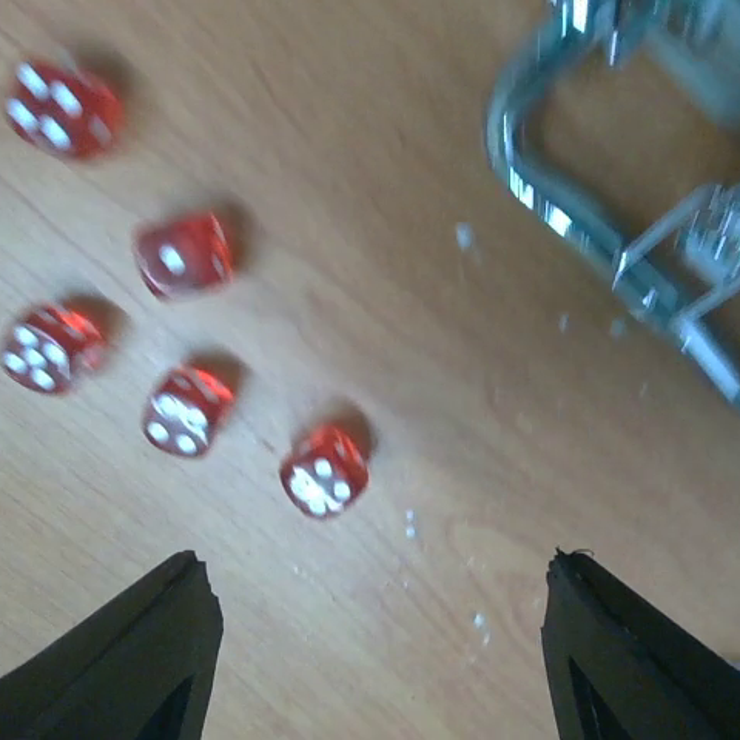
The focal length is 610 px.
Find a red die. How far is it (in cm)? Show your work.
Pixel: (65, 111)
Opposite edges: (52, 152), (75, 69)
Span in the image = sqrt((75 - 52)^2 + (152 - 69)^2) = 86 px
Physical span: about 1.7 cm
Depth = focal length * physical span / span in the image = 610 * 1.7 / 86 = 12.1 cm
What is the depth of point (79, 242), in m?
0.14
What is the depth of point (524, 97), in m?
0.13
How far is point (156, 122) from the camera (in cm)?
13.3
